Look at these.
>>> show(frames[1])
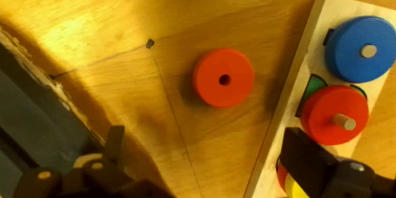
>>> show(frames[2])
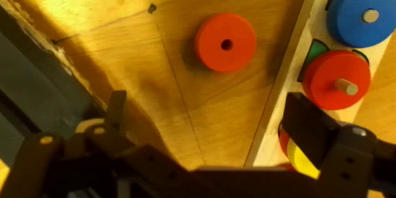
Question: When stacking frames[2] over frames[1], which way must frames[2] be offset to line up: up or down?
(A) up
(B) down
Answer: (B)

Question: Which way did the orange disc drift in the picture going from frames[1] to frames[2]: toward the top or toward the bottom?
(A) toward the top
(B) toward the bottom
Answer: (A)

